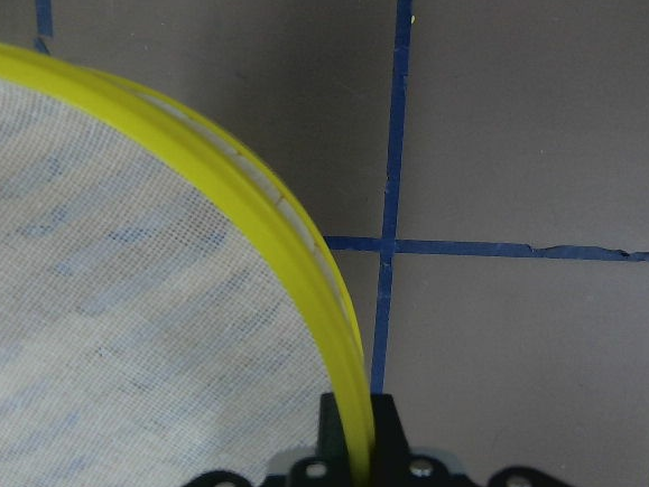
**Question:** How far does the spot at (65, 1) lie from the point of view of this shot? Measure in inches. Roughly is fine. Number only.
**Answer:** 13

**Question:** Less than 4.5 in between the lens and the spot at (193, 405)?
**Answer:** No

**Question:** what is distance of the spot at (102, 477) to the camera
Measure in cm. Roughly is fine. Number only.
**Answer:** 16

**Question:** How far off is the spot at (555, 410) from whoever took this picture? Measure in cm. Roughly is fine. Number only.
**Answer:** 41

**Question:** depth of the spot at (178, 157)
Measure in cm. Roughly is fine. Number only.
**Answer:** 11

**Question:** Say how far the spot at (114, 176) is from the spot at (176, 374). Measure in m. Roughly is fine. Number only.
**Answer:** 0.06

